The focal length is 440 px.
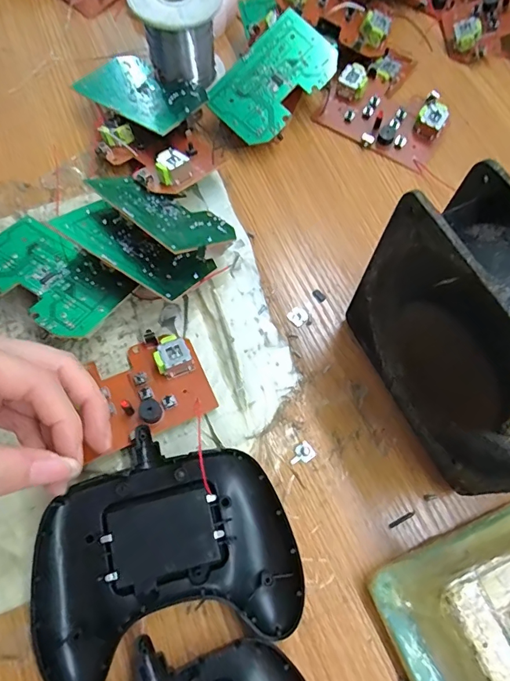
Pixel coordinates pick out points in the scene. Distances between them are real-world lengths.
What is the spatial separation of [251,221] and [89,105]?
0.520 feet

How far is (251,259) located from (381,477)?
6.10 inches

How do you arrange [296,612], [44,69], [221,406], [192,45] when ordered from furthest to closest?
[44,69] → [192,45] → [221,406] → [296,612]

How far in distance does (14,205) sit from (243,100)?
175 mm

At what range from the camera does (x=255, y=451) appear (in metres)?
0.245

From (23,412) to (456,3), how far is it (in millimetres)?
462

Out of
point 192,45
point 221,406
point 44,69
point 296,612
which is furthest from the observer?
point 44,69

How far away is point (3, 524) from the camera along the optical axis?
0.746ft

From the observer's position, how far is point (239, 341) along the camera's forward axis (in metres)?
0.267

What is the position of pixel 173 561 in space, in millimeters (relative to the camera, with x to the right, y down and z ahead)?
(-40, 108, 214)

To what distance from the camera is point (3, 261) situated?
0.262 meters

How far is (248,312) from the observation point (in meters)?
0.275

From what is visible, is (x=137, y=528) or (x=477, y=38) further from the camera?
(x=477, y=38)

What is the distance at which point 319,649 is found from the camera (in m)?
0.215

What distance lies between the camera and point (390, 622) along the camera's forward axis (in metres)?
0.209

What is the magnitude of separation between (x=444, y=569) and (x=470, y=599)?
14mm

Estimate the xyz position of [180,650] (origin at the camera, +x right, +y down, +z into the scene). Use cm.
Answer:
(-3.6, 15.1, 21.4)

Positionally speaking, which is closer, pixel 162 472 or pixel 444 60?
pixel 162 472

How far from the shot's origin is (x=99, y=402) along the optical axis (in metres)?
0.203

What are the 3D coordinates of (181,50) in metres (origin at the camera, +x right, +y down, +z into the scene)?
(-0.051, -0.201, 0.305)

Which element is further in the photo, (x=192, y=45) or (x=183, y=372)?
(x=192, y=45)

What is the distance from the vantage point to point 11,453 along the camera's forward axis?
17.1 centimetres

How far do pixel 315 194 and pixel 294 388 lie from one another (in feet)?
0.484
